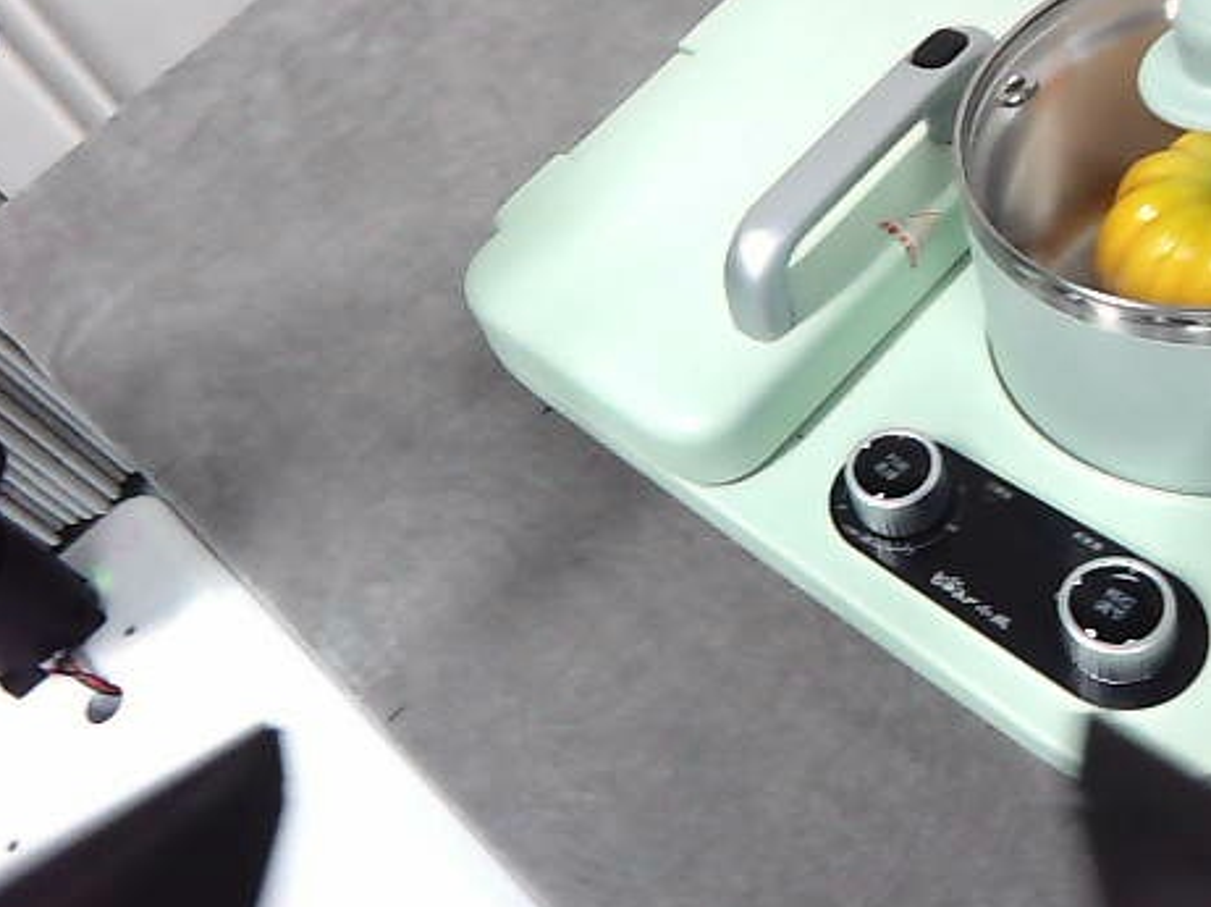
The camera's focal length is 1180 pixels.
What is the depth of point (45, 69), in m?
1.386
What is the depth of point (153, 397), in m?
0.654
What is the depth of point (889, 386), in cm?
44.0
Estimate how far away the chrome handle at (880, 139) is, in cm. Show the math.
True size ≈ 13.3 cm
Edges: (733, 312), (975, 29)
Apparent size = sqrt((975 - 733)^2 + (312 - 29)^2) = 372 px
Distance from the camera = focal length * true size / apparent size = 1180 * 13.3 / 372 = 42.2 cm
